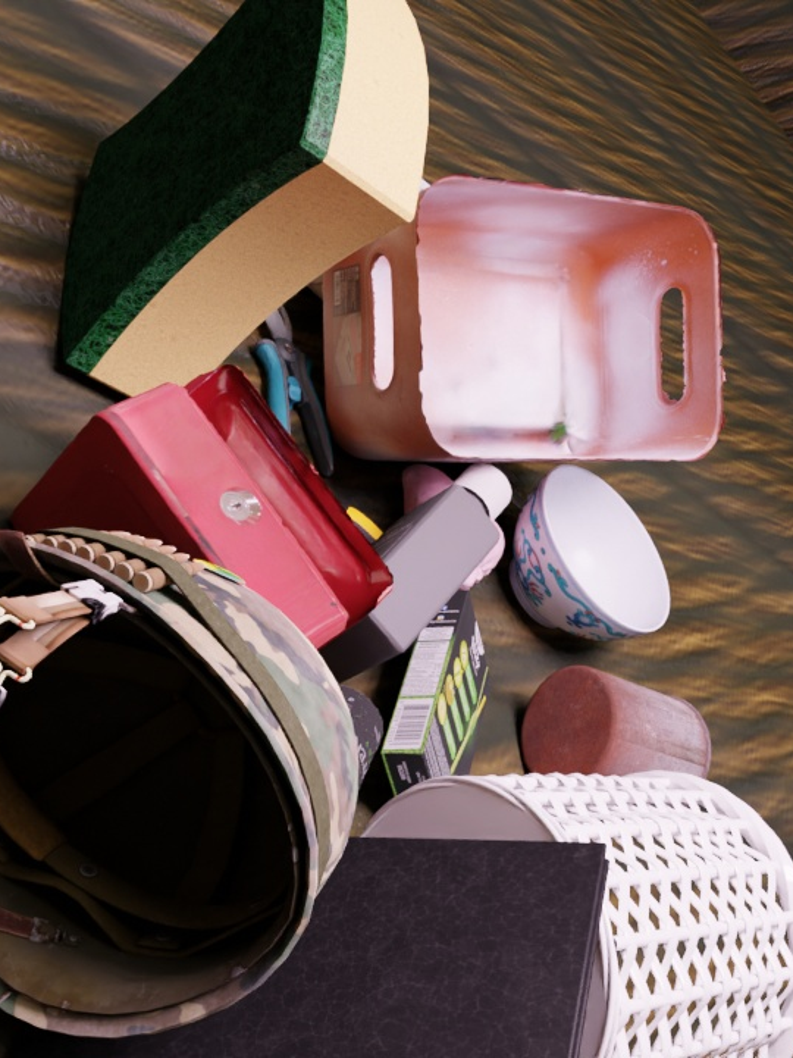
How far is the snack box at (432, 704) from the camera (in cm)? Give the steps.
Opposite edges: (464, 591), (419, 783)
True span ≈ 12.2 cm
Span in the image = √((464 - 419)² + (783 - 591)²) = 197 px
Focal length ≈ 1350 px
Distance = focal length × true span / span in the image = 1350 × 12.2 / 197 = 83.6 cm
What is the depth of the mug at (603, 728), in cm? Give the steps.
Opposite edges: (519, 728), (710, 733)
True span ≈ 13.5 cm
Span in the image = √((710 - 519)² + (733 - 728)²) = 191 px
Distance = focal length × true span / span in the image = 1350 × 13.5 / 191 = 95.4 cm
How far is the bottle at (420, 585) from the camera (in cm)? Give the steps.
Opposite edges: (323, 658), (510, 484)
True span ≈ 15.9 cm
Span in the image = √((510 - 323)² + (658 - 484)²) = 255 px
Distance = focal length × true span / span in the image = 1350 × 15.9 / 255 = 84.2 cm
